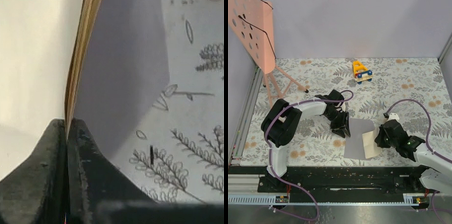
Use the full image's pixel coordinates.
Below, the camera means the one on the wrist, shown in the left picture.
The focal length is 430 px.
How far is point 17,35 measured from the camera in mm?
169

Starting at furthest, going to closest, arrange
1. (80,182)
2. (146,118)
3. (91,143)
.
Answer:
1. (146,118)
2. (91,143)
3. (80,182)

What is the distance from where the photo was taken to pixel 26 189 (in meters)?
0.09

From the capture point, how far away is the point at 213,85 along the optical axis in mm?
169

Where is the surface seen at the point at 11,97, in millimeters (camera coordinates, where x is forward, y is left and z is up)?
(179, 43, 6)

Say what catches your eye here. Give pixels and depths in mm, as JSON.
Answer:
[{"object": "letter", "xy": [28, 62], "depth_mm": 168}]

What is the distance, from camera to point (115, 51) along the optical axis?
0.18 metres

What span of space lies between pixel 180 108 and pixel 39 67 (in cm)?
5.9

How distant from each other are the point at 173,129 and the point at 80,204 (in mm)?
103

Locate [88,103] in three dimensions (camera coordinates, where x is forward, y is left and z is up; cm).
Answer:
(18.4, 1.1, 0.4)

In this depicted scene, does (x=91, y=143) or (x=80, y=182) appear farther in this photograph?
(x=91, y=143)

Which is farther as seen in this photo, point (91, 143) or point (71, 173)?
point (91, 143)

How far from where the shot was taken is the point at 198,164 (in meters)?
0.18

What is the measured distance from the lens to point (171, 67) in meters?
0.17

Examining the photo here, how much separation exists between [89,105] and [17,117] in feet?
0.10

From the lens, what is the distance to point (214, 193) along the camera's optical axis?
0.591ft

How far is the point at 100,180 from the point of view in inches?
3.65

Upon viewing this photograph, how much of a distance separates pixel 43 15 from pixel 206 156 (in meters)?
0.09
